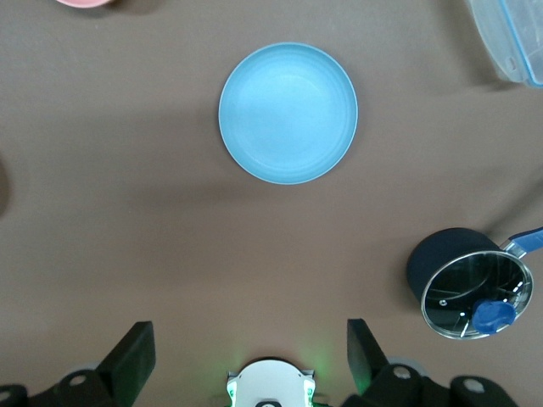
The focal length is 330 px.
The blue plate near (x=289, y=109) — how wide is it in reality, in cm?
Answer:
20.1 cm
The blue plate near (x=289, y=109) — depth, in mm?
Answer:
485 mm
